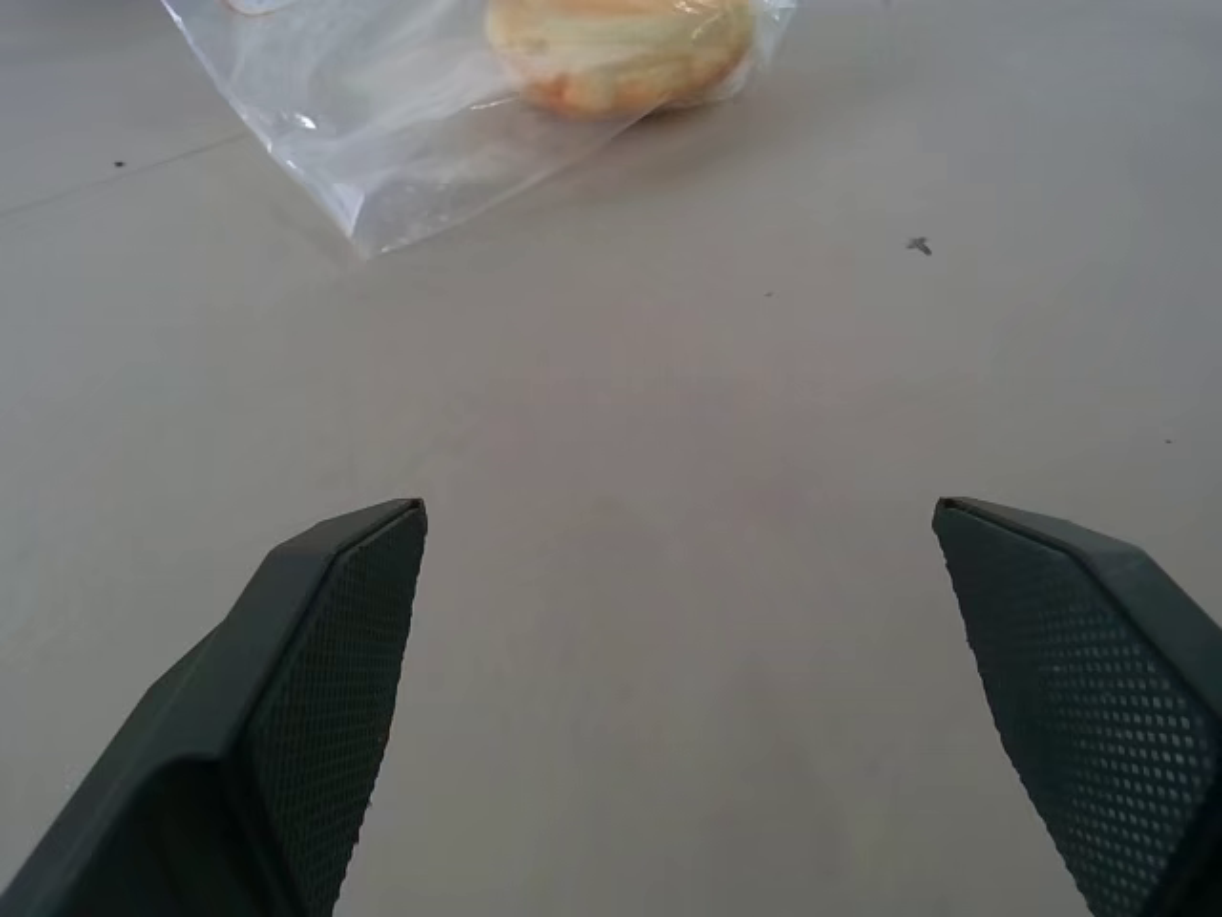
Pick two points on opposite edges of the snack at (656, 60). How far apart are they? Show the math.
Real size ≈ 8.0 cm
Edges: (505, 60), (741, 60)
Size in the image = 741 - 505 = 236 px
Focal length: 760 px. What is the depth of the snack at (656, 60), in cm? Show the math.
Distance = focal length * real size / size in the image = 760 * 8.0 / 236 = 25.8 cm
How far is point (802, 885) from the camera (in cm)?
9.8
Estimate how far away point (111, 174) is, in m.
0.258
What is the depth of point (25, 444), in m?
0.182
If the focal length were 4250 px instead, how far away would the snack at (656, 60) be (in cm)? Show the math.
Distance = focal length * real size / size in the image = 4250 * 8.0 / 236 = 144.1 cm
